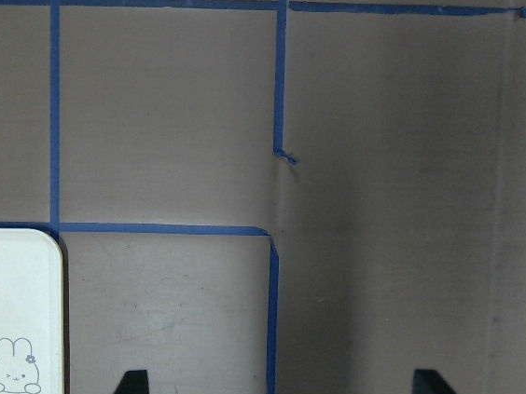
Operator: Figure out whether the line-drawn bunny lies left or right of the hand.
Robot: left
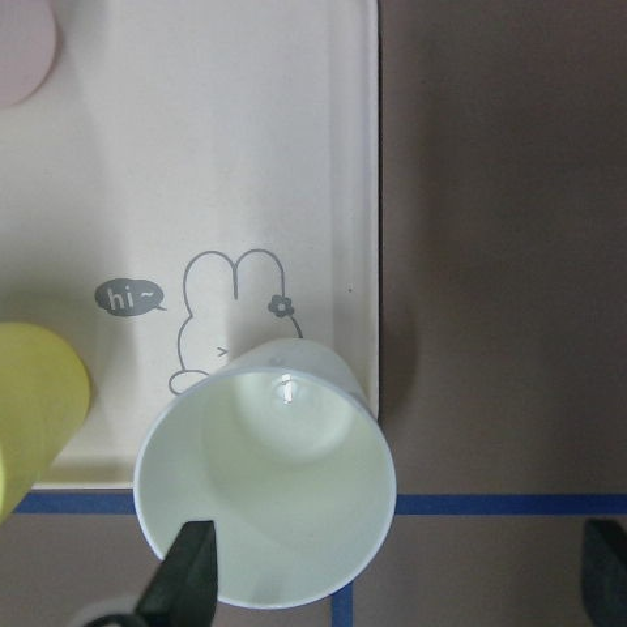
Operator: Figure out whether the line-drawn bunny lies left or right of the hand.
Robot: left
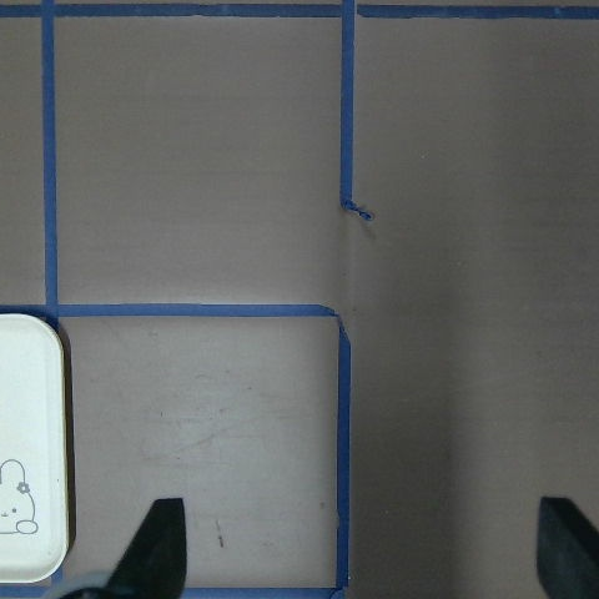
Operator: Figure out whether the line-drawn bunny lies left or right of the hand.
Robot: left
